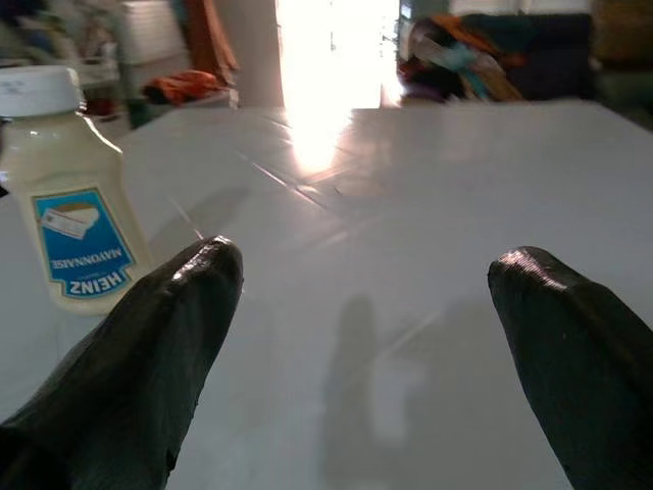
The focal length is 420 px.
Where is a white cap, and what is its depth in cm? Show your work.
Location: (33, 91)
Edges: (38, 67), (42, 114)
Apparent span = sqrt((42 - 38)**2 + (114 - 67)**2) = 47 px
Physical span ~ 2.5 cm
Depth = focal length * physical span / apparent span = 420 * 2.5 / 47 = 22.3 cm
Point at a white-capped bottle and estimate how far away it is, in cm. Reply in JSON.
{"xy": [62, 170], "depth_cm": 22.0}
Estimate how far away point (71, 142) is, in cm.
22.0
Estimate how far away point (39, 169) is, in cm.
21.4
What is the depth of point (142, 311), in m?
0.066
